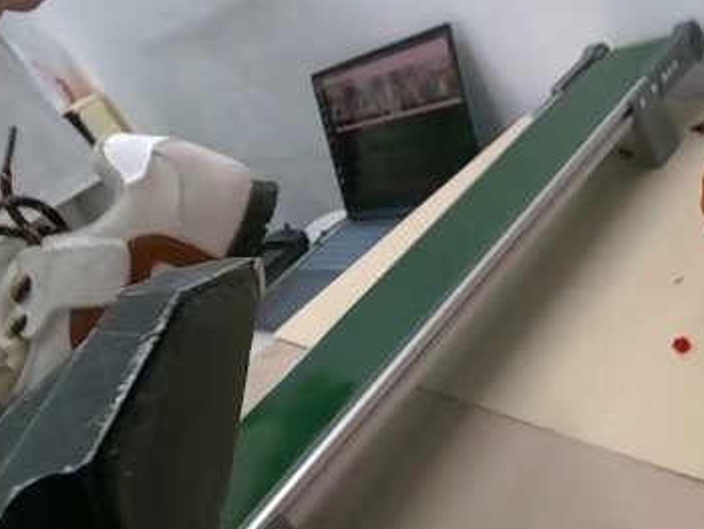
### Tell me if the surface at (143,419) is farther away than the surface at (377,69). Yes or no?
no

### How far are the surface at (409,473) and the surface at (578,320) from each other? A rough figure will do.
149 mm

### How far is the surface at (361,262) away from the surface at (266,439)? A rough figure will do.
355 mm

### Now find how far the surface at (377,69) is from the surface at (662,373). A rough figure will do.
723 mm

